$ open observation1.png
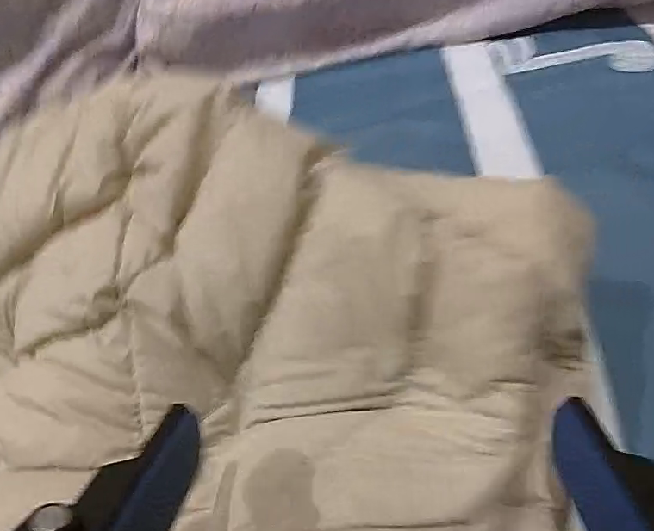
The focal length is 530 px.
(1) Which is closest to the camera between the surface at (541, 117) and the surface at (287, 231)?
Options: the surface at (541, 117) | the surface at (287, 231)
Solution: the surface at (287, 231)
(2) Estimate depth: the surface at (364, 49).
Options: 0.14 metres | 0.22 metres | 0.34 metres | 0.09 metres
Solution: 0.34 metres
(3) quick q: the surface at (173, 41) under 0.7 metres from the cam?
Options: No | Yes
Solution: Yes
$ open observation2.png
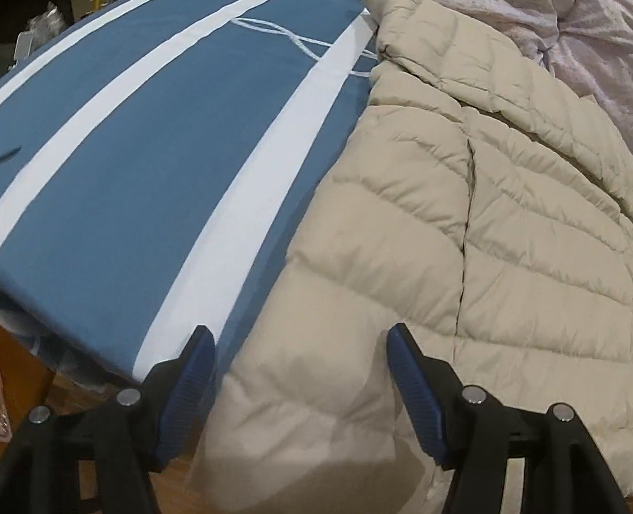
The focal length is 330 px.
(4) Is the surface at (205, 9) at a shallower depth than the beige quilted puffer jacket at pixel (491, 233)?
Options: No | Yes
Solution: No
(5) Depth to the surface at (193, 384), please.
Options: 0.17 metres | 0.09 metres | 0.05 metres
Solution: 0.09 metres
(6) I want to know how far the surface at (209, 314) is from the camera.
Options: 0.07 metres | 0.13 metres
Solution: 0.13 metres
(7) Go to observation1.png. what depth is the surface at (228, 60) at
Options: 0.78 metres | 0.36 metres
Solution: 0.36 metres
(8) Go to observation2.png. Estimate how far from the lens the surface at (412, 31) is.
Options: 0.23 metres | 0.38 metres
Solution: 0.23 metres
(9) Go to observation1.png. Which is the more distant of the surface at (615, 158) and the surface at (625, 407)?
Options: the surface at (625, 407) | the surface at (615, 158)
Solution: the surface at (615, 158)
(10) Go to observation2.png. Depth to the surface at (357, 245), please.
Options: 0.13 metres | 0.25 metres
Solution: 0.13 metres
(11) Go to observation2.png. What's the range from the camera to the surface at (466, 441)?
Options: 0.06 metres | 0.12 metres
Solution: 0.06 metres
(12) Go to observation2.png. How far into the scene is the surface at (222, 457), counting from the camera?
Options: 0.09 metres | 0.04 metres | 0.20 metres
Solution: 0.09 metres
